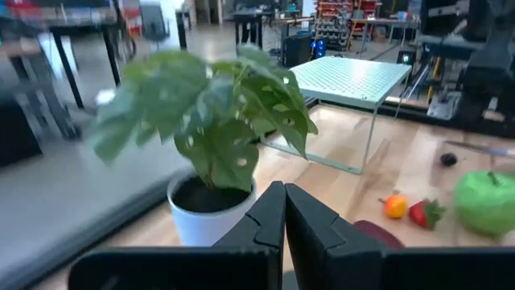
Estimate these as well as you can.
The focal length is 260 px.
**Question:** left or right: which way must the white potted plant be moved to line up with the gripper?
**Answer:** Right

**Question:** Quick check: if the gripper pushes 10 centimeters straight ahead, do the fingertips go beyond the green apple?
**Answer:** Nope

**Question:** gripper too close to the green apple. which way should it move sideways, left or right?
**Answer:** Left

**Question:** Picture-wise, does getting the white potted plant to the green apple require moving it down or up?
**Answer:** Down

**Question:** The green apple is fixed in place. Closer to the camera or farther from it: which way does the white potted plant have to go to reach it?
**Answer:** Farther

